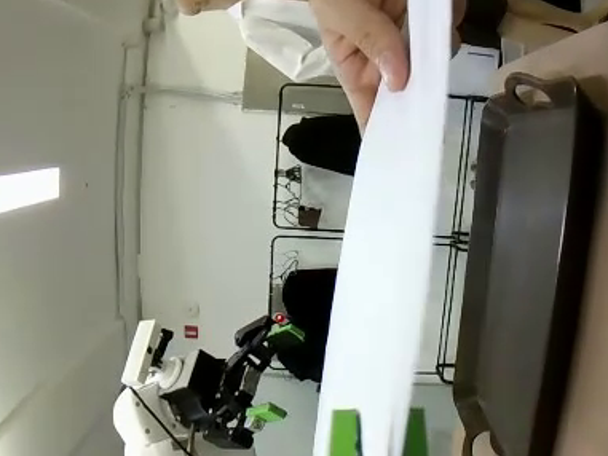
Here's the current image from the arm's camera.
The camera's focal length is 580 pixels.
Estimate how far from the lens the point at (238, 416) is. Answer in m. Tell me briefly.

Somewhere near 0.63 metres.

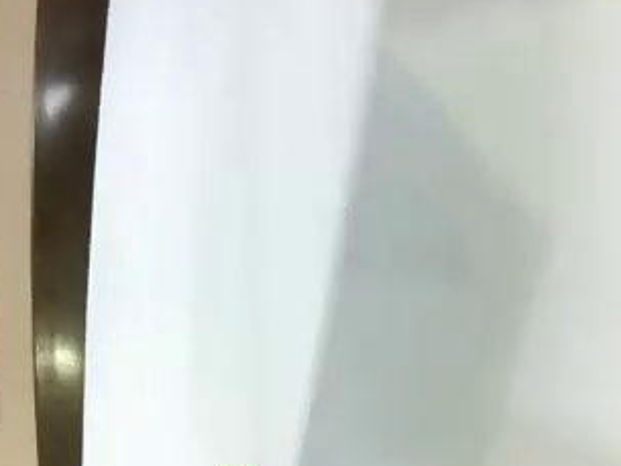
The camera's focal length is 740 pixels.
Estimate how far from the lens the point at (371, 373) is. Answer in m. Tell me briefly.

Somewhere near 0.19 metres.

